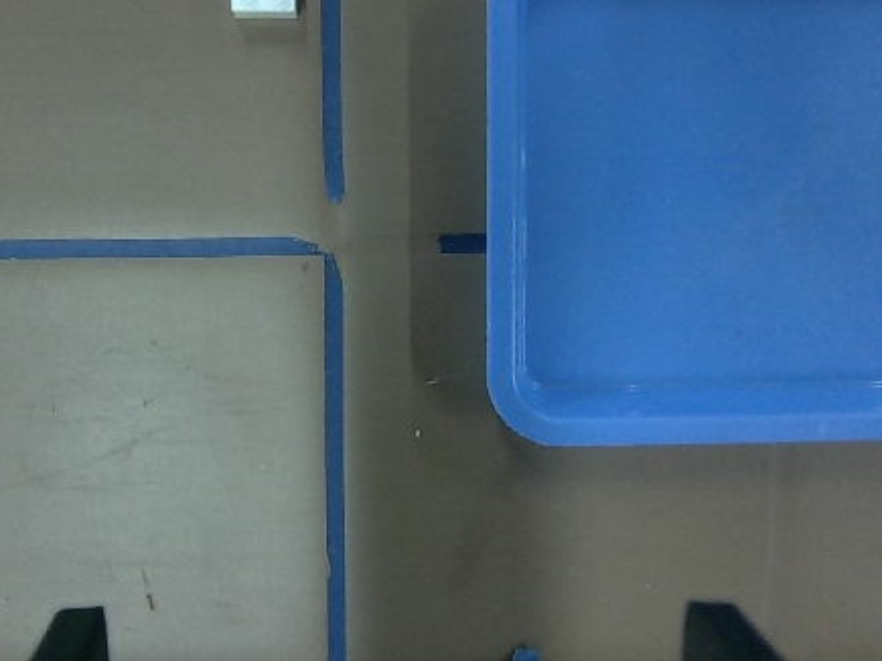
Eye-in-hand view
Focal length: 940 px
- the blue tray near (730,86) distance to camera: 19 inches
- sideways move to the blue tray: right by 8 inches
